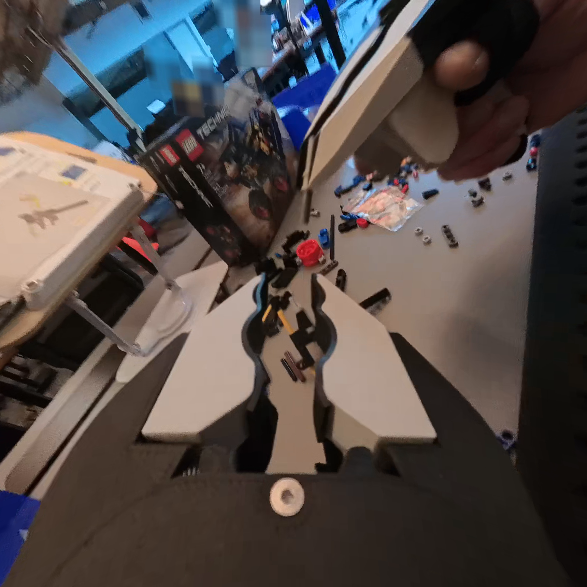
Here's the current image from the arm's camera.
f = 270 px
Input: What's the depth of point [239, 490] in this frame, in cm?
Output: Roughly 4.8 cm from the viewpoint.
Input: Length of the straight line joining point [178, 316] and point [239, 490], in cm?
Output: I'd say 42.9 cm.
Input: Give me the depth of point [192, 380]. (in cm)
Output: 7.5 cm.
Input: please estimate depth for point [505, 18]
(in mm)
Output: 114 mm, roughly.
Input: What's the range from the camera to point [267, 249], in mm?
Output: Depth: 448 mm.
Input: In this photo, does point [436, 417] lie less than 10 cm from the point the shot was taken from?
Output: Yes.
